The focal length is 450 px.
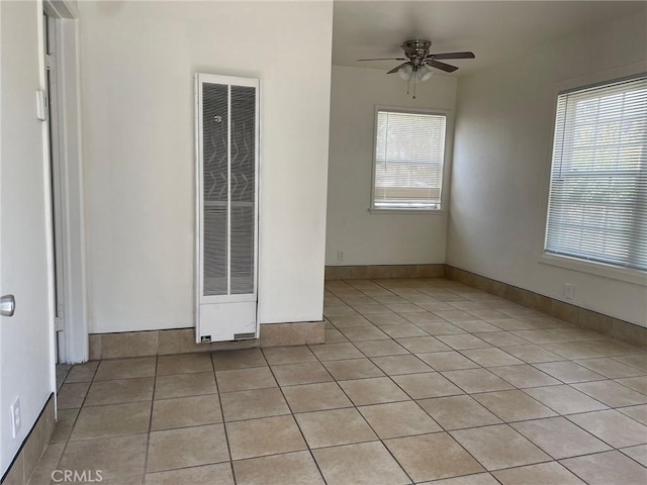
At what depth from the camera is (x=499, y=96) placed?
17.1ft

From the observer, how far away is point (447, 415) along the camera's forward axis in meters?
2.45

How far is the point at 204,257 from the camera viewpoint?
9.87ft

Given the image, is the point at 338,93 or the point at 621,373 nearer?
the point at 621,373

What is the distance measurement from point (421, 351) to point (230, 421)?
163cm

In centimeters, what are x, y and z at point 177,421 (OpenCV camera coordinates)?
(-74, 90, 229)

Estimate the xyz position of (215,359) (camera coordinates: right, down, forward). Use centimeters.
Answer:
(-74, 80, 313)

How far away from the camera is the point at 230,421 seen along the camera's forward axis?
231 cm

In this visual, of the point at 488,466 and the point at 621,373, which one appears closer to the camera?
the point at 488,466

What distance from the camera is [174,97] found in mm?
2992

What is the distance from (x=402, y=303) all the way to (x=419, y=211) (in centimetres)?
172

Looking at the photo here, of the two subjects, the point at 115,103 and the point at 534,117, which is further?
the point at 534,117

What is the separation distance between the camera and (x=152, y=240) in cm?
307

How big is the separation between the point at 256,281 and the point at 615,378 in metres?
2.49

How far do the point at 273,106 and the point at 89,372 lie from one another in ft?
6.96

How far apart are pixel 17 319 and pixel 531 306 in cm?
451

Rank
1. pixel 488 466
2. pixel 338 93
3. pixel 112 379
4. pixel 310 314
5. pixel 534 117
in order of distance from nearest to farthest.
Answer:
pixel 488 466
pixel 112 379
pixel 310 314
pixel 534 117
pixel 338 93

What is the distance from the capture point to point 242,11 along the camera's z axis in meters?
3.05

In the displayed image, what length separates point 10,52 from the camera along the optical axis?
5.41ft

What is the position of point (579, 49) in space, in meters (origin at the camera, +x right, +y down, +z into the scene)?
(2.35, -1.78, 4.17)

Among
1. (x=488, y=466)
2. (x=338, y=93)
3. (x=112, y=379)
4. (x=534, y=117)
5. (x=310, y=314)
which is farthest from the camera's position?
(x=338, y=93)

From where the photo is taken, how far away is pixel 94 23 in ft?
9.25

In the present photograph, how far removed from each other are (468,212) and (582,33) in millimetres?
2314
